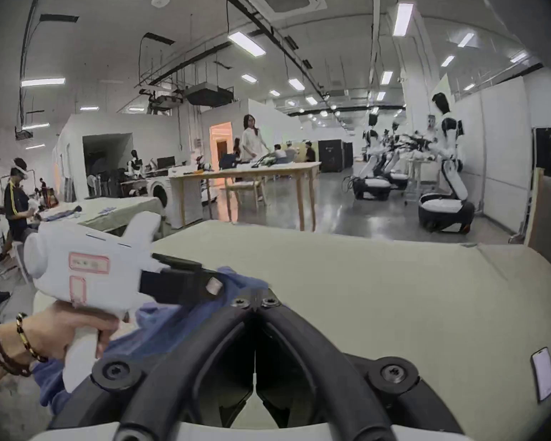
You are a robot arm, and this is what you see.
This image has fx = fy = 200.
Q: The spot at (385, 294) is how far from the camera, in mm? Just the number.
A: 521
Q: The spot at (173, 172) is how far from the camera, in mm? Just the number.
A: 2355
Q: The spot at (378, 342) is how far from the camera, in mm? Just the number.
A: 365
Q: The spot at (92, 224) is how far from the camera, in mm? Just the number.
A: 1187
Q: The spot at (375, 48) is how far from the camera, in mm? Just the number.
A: 4366
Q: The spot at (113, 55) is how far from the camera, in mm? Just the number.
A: 3464
